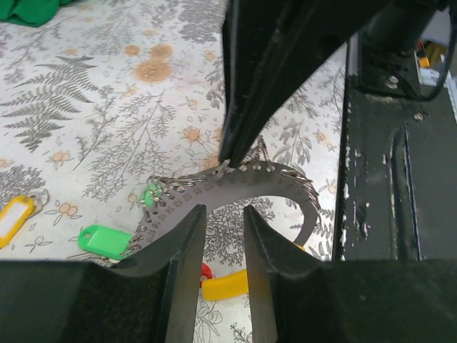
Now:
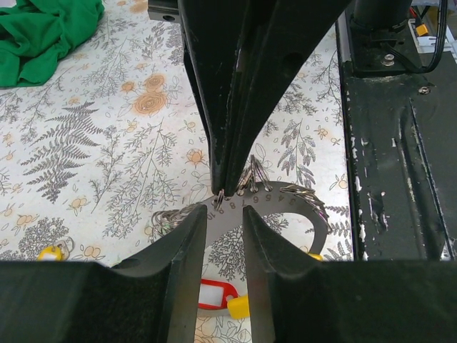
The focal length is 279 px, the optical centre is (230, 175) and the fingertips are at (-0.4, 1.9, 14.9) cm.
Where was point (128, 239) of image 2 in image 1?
[109, 203]
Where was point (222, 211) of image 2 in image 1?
[220, 184]
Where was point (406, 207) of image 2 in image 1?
[386, 221]
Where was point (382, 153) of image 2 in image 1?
[372, 167]
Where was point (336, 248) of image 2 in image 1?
[317, 247]
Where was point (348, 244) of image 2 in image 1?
[328, 245]
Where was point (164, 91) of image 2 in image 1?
[169, 64]
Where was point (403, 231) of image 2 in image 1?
[380, 243]
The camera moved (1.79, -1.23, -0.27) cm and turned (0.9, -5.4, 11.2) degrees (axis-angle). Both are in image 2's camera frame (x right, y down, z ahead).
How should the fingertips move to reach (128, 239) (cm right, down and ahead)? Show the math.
In image 1: (109, 203)
Lens distortion: small
Corrected for the turn = (109, 203) rotated by (-0.9, 5.4, -11.2) degrees = (147, 226)
Parallax in x = 147 - 128 = 19 px
Pixels from centre = 147 - 230 = -83 px
Depth = (focal length * move right - pixels from centre * move ahead) / parallax = (279 * 1.79 - (-83) * (-0.27)) / 19 = (499.41 - 22.41) / 19 = 477 / 19 = 25.1 cm
Right of the camera = (x - centre x) * depth / focal length = (128 - 230) * 25.1 / 279 = -9.2 cm
Down from the camera = (y - centre y) * depth / focal length = (239 - 175) * 25.1 / 279 = 5.8 cm
Offset = (right, down, depth) - fingertips = (-9.2, 5.8, 25.1) - (-0.4, 1.9, 14.9) = (-8.8, 3.9, 10.2) cm
Is that point where the fingertips would close? no
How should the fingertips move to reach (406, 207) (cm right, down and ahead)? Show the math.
In image 1: (386, 221)
Lens distortion: small
Corrected for the turn = (386, 221) rotated by (-0.9, 5.4, -11.2) degrees = (430, 193)
Parallax in x = 430 - 406 = 24 px
Pixels from centre = 430 - 230 = 200 px
Depth = (focal length * move right - pixels from centre * move ahead) / parallax = (279 * 1.79 - 200 * (-0.27)) / 24 = (499.41 - (-54)) / 24 = 553.41 / 24 = 23.1 cm
Right of the camera: about 14.9 cm
Down from the camera: about 2.7 cm
Offset = (right, down, depth) - fingertips = (14.9, 2.7, 23.1) - (-0.4, 1.9, 14.9) = (15.3, 0.8, 8.2) cm
Is that point where the fingertips would close? no
